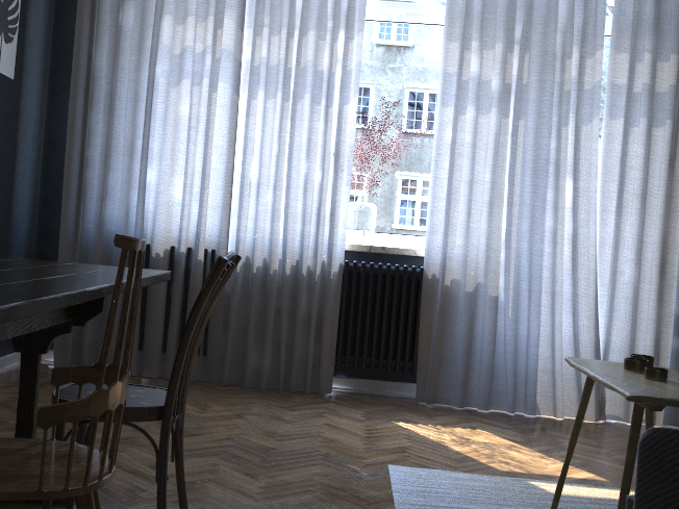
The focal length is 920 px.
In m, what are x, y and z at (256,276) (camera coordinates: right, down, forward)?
(-0.45, 0.12, 5.04)

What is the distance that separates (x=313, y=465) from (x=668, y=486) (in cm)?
193

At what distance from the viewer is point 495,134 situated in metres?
5.04

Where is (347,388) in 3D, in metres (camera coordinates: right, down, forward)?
(0.04, 0.76, 5.24)

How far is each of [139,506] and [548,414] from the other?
9.17 feet

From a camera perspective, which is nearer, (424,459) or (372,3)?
(424,459)

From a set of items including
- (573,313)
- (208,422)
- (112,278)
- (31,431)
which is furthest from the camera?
(573,313)

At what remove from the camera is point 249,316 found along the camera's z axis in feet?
16.5

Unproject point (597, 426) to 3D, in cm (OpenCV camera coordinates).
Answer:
(133, 89, 489)

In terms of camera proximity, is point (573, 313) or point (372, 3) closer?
point (573, 313)

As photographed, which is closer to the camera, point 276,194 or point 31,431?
point 31,431

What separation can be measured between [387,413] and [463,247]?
3.32 ft

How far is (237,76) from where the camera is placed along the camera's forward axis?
503 cm

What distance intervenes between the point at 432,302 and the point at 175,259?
144cm

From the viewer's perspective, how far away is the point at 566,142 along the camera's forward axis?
4975 mm

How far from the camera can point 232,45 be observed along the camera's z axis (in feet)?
16.6

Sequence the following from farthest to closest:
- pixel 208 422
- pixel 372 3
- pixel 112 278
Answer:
pixel 372 3 → pixel 208 422 → pixel 112 278

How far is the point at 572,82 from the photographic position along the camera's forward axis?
16.5ft

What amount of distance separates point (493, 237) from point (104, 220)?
2.14 metres

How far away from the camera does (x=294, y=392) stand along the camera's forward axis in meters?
5.05

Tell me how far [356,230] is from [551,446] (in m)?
1.61

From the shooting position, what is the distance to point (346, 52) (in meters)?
5.00

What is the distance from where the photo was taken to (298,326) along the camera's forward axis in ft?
16.5
